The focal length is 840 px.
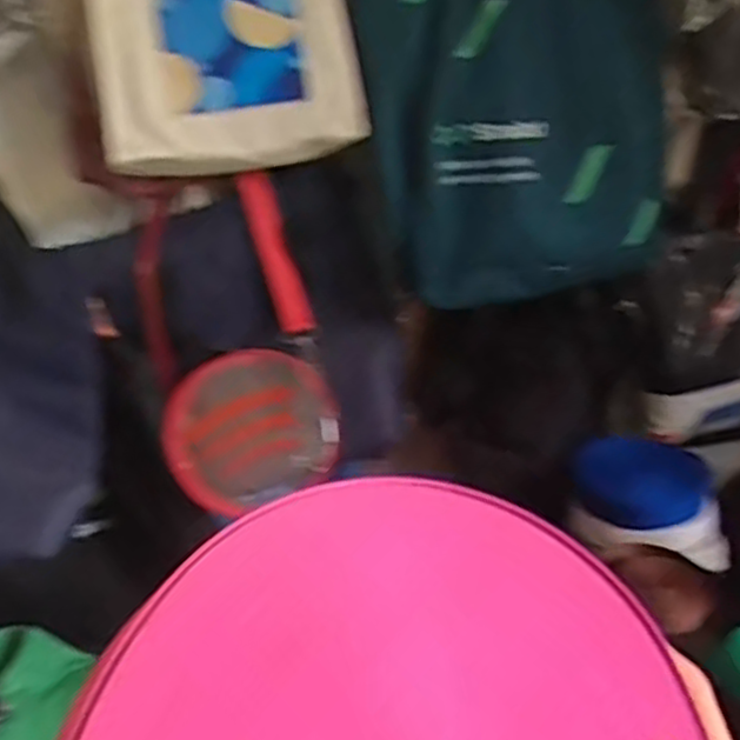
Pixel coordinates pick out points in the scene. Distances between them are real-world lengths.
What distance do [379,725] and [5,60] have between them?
35.98 inches

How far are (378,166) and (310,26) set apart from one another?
18.1 cm

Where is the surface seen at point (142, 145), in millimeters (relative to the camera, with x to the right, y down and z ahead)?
(-244, -242, 898)

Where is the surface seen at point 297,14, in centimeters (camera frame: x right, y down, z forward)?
(-7.8, -38.2, 89.2)

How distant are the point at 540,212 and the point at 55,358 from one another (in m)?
0.62

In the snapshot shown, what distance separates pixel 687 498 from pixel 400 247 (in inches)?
18.90

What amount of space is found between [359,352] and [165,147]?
1.279 ft

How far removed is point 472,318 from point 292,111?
0.36 meters

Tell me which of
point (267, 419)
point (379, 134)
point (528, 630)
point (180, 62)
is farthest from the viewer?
point (267, 419)

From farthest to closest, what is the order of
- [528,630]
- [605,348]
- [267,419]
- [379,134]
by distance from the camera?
1. [605,348]
2. [267,419]
3. [379,134]
4. [528,630]

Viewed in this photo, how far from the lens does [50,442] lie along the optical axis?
105.5 centimetres

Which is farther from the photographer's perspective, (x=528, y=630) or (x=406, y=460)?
(x=406, y=460)

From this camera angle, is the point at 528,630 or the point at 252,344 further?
the point at 252,344

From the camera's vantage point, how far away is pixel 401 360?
116.1 centimetres

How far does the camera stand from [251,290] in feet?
3.52

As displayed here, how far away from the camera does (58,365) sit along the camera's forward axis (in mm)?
1051

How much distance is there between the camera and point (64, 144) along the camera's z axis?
989 mm

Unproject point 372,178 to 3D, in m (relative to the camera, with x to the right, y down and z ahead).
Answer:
(0.003, -0.233, 1.017)

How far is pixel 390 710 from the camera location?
24.5cm

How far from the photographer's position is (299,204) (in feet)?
3.55

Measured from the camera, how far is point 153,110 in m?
0.89

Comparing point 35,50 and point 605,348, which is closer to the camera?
point 35,50

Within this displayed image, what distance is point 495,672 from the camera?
0.27 metres
